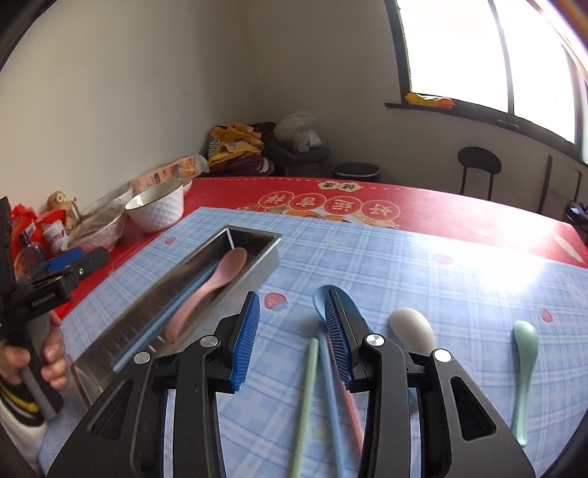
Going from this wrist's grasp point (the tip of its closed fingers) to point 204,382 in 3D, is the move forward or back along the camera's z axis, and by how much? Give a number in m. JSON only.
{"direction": "back", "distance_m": 0.075}

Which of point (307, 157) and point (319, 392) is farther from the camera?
point (307, 157)

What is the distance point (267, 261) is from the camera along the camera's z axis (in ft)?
0.848

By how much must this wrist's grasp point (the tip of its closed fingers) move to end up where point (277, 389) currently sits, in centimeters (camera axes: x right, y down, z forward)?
(-1.1, 7.9, 2.6)

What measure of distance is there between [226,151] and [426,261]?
0.828 meters

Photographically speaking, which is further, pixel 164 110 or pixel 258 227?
pixel 164 110

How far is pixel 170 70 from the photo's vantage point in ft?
2.105

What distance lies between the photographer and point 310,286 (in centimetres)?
25.1

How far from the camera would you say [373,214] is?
36.9 centimetres

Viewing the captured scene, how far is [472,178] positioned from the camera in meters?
0.829

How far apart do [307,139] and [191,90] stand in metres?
0.590

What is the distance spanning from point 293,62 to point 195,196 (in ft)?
3.231

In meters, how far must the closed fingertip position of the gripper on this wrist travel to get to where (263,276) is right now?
0.133

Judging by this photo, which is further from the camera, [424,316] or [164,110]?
[164,110]

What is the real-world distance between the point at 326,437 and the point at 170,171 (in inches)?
31.81

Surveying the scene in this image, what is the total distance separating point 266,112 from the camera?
1.180 metres

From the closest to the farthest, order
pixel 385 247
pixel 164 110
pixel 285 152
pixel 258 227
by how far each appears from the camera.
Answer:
pixel 385 247
pixel 258 227
pixel 164 110
pixel 285 152

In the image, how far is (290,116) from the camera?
0.967 m

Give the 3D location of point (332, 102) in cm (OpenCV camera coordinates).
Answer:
(22.1, -73.9, 100.7)

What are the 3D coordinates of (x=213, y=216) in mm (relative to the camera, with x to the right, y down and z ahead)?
(-156, -56, 442)

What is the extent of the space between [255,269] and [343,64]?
3.843 ft

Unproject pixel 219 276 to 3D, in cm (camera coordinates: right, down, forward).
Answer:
(-8.4, 3.9, 26.3)

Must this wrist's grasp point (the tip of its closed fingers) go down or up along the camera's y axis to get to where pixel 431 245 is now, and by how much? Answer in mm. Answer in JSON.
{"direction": "up", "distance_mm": 34}

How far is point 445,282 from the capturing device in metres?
0.218

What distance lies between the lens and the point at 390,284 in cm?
23.4

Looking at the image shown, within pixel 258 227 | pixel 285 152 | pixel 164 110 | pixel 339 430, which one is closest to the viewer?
pixel 339 430

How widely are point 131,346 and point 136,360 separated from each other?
7.49 inches
